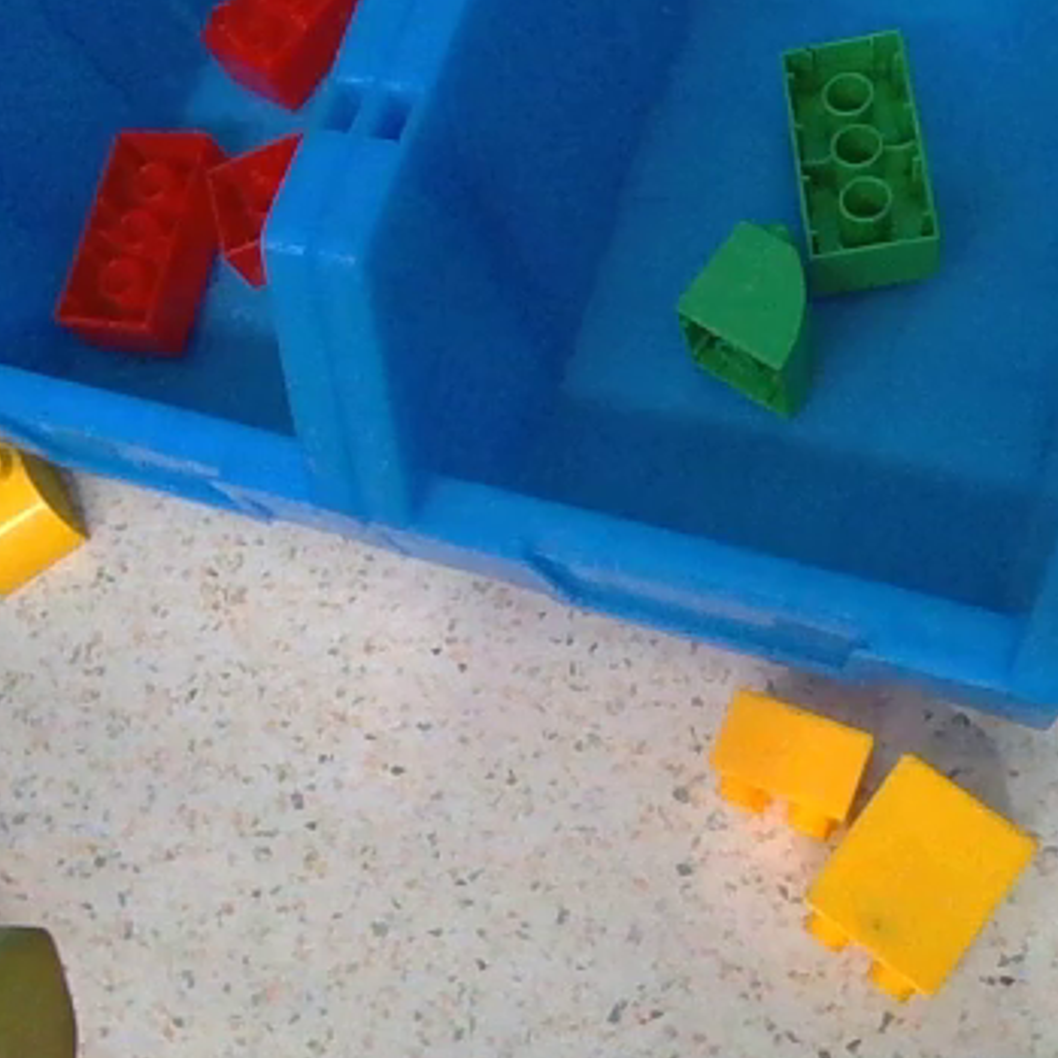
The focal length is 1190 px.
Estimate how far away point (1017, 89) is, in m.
0.320
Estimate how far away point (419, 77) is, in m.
0.227
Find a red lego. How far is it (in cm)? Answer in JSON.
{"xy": [274, 34], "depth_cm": 36.0}
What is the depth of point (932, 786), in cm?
24.4
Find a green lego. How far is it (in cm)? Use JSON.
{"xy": [856, 116], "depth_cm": 30.3}
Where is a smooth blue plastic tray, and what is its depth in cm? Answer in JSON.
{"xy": [456, 380], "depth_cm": 26.5}
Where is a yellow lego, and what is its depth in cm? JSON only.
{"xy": [929, 859], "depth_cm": 24.1}
